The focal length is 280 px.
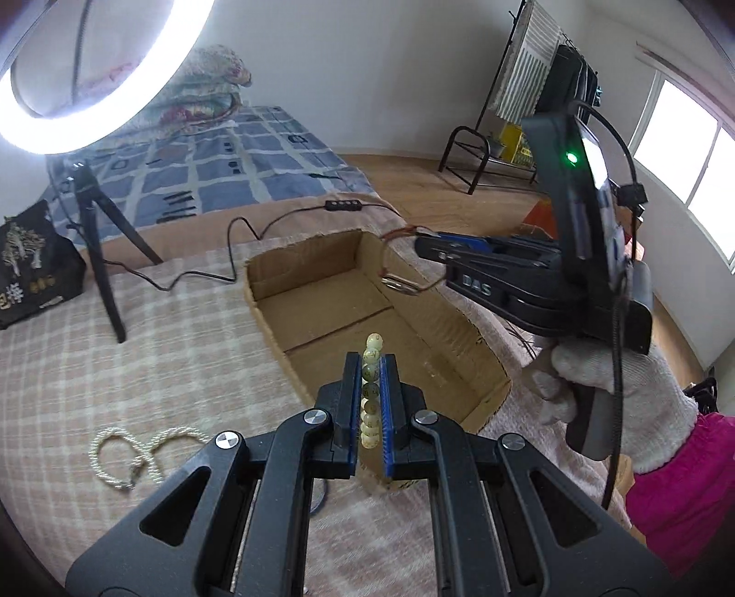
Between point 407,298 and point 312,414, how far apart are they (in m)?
0.269

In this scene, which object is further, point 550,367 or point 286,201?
point 286,201

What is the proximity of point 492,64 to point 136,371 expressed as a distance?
2491mm

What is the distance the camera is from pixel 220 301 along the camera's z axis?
305 mm

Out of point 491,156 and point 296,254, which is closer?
point 296,254

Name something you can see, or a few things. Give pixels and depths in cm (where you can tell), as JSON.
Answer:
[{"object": "pearl necklace", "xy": [137, 452]}, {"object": "checked blanket", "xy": [183, 348], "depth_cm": 25.1}, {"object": "open cardboard box", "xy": [459, 331], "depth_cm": 29.3}, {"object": "bead bracelet", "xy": [371, 362]}]

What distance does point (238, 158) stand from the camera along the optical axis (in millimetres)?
627

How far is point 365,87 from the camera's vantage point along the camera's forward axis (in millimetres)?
1347

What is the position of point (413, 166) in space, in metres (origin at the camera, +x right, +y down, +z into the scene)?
(0.303, -0.827, 1.752)

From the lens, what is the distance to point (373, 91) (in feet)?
4.563

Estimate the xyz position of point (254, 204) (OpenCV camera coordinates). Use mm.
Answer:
(-201, -151, 455)

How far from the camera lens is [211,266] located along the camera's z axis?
0.337 meters

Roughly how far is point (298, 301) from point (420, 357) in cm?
15.5

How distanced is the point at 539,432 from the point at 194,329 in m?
0.422

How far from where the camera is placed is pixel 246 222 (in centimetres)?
41.5

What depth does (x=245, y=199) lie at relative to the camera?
1.619 feet

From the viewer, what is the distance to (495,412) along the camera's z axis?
0.208m

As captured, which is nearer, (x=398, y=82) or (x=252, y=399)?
(x=252, y=399)
